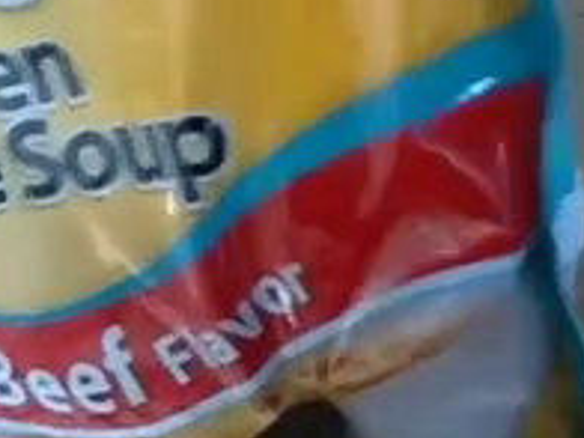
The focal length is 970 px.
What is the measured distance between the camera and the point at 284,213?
95 mm

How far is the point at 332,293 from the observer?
3.78 inches

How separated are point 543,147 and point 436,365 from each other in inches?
0.94

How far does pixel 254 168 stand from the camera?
0.094 meters

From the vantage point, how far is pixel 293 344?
9.9 centimetres

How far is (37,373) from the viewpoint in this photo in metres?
0.112

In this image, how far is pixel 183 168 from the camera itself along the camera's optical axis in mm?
97

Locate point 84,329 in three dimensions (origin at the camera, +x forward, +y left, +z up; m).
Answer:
(0.108, 0.022, -0.012)

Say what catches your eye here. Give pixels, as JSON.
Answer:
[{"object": "red band", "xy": [379, 210]}]

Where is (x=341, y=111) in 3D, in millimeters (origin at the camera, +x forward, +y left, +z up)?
(90, -5, 10)

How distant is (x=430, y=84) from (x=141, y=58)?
2.7 centimetres

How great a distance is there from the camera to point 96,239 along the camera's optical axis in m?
0.103

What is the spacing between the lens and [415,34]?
0.283 ft

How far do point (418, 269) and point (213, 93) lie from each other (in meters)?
0.026

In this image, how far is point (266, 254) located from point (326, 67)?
20 millimetres
